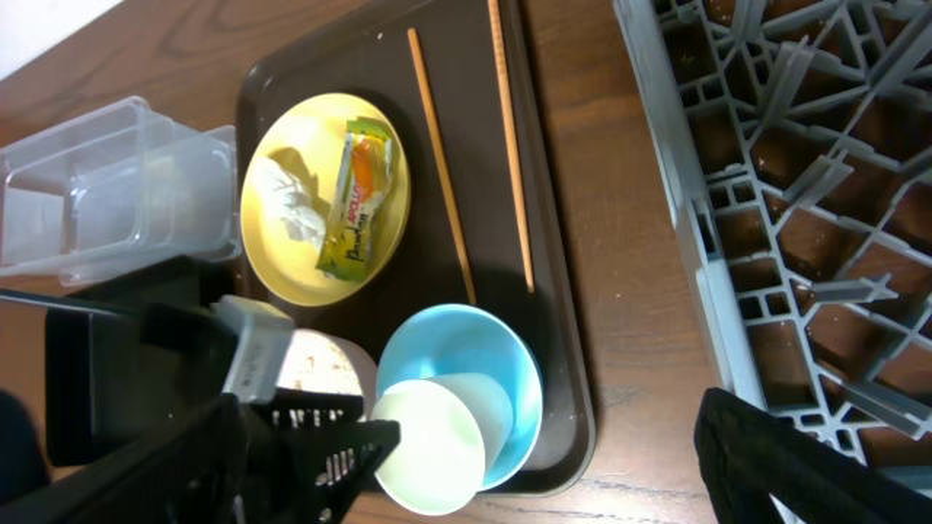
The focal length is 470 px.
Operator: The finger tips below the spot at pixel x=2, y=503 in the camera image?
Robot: No.
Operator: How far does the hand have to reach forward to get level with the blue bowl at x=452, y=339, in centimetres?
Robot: 20.6 centimetres.
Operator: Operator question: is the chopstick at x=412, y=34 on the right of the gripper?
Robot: No.
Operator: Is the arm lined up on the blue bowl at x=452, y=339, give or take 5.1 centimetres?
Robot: No.
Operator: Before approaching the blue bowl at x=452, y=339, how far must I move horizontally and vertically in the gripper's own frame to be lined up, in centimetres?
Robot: Left by 0.8 centimetres; down by 11.7 centimetres.
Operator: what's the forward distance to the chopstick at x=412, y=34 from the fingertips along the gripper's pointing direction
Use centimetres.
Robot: 36.6 centimetres.
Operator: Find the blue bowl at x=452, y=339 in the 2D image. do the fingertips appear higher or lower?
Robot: Lower.
